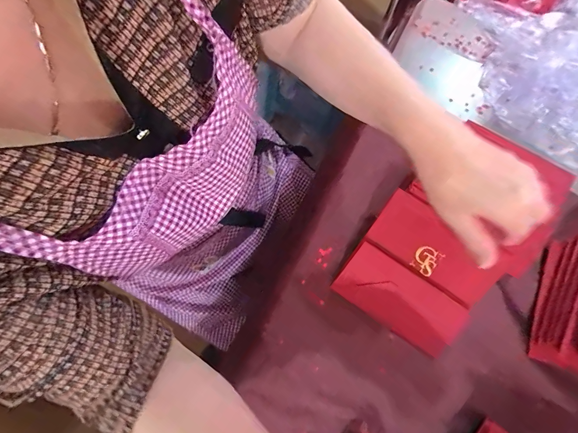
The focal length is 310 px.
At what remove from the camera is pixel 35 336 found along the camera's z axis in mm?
209

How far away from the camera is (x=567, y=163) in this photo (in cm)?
38.6

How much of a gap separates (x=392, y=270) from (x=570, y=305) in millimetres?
194

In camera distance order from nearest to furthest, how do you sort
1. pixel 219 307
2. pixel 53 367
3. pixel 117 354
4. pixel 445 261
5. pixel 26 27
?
pixel 26 27 < pixel 53 367 < pixel 117 354 < pixel 445 261 < pixel 219 307

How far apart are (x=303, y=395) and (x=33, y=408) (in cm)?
96.2

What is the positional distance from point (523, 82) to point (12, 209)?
533mm

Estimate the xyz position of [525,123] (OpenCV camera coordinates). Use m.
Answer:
(0.293, -0.116, 0.380)

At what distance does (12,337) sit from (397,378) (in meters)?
0.35

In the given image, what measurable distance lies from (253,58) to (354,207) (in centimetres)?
20.1

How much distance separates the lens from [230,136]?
10.19 inches

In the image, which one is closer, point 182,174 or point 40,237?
point 40,237

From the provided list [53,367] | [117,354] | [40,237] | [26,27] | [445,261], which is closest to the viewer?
[26,27]

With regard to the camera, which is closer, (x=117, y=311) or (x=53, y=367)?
(x=53, y=367)

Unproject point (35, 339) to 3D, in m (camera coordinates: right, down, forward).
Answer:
(-0.173, 0.084, 0.209)

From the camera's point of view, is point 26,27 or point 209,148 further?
point 209,148

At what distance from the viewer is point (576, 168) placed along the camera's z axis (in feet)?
1.26

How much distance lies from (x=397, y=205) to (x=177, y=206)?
23.7cm

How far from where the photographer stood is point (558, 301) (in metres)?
0.34

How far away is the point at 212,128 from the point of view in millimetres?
231

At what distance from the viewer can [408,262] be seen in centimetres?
34.7

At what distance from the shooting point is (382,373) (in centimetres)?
34.3

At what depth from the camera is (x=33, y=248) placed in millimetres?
193

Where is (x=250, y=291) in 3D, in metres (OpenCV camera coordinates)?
(-0.070, 0.135, 0.556)
